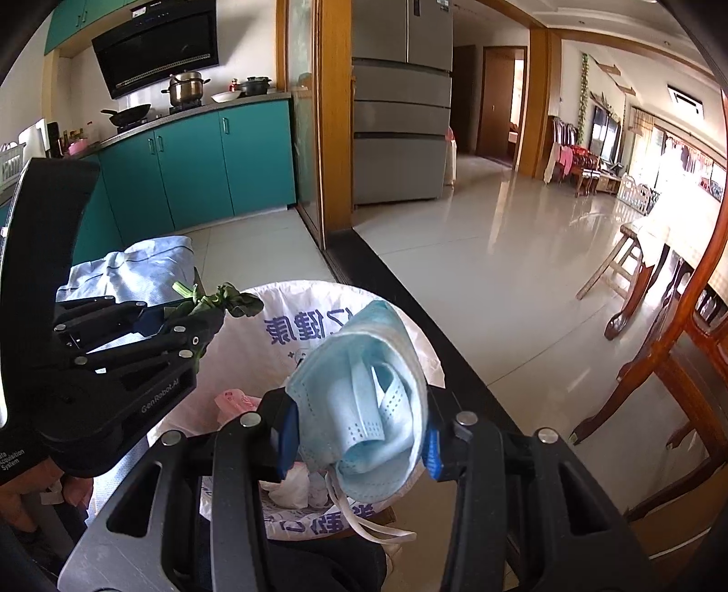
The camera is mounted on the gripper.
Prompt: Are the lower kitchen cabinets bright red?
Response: No, they're teal green.

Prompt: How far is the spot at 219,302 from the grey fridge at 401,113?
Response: About 1.771 metres

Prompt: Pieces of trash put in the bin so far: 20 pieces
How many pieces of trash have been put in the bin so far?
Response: So far, 20 pieces of trash have been put in the bin.

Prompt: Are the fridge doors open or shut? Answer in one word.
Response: Shut

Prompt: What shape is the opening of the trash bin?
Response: The opening of the bin is round.

